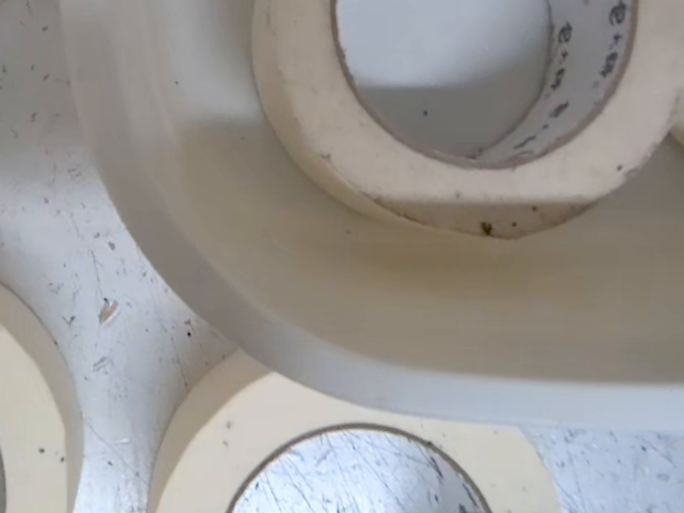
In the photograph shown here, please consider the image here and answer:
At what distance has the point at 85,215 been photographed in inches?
8.22

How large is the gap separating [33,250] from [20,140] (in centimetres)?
3.4

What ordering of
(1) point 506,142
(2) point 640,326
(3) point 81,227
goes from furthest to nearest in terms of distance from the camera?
(1) point 506,142
(3) point 81,227
(2) point 640,326

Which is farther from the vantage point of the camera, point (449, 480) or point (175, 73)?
point (449, 480)

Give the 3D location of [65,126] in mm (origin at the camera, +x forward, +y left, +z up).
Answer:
(204, 89, 39)

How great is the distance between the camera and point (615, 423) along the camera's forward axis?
0.16 meters

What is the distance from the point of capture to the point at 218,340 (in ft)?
0.74

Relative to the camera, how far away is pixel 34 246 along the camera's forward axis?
20.5 cm

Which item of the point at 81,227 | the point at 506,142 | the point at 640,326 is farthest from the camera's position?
the point at 506,142

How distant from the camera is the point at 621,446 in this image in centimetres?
26.3

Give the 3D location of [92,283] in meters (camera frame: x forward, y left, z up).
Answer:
(0.212, 0.081, -0.009)

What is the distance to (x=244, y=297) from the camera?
0.442ft

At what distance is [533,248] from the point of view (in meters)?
0.21

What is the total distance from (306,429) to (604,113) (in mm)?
111

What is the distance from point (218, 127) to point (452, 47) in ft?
0.26

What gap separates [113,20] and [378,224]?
0.10 m

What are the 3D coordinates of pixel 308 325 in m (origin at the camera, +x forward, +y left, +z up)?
(0.142, 0.008, -0.012)

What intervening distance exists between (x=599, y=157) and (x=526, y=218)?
24 millimetres

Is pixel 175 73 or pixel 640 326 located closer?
pixel 640 326

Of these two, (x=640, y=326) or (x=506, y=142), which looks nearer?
(x=640, y=326)

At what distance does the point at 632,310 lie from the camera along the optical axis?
19.2cm

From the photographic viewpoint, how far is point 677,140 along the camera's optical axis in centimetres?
25.4

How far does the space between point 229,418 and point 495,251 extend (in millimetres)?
83
